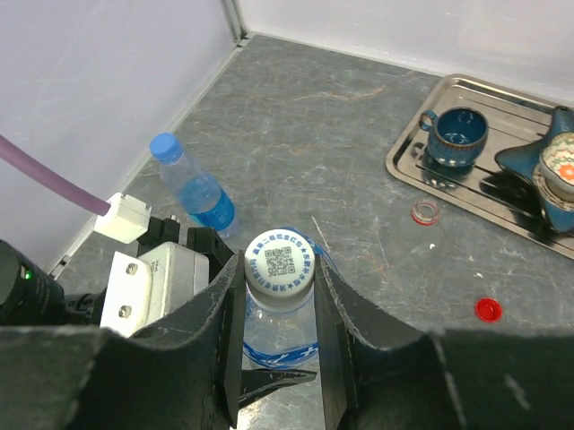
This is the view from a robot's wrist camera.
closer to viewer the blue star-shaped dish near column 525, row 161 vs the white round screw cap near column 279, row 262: the white round screw cap
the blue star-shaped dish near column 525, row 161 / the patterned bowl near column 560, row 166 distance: 4.3 cm
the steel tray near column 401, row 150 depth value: 59.3 cm
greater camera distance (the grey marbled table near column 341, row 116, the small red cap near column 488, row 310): the grey marbled table
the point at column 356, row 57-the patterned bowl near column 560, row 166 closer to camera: the patterned bowl near column 560, row 166
